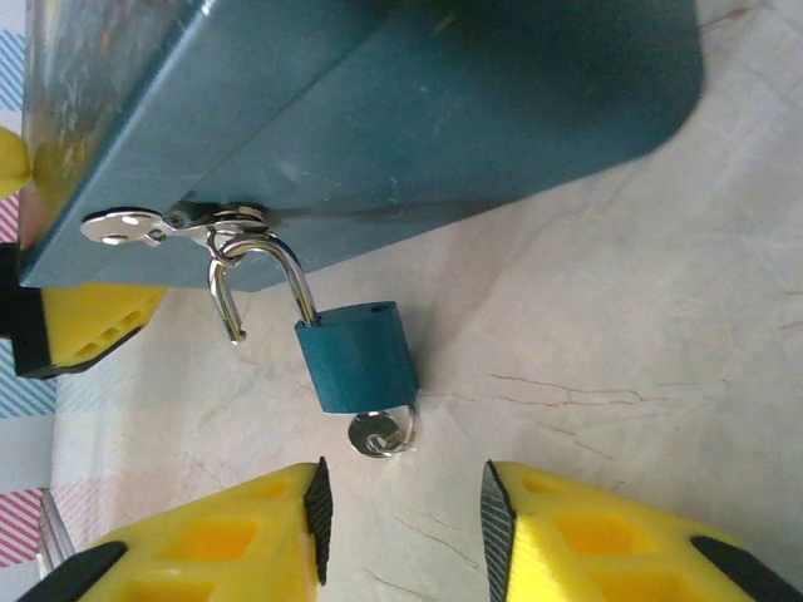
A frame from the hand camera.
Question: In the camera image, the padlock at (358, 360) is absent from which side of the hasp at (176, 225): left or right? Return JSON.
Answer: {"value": "left"}

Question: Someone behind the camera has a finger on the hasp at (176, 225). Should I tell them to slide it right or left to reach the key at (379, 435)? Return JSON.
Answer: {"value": "right"}

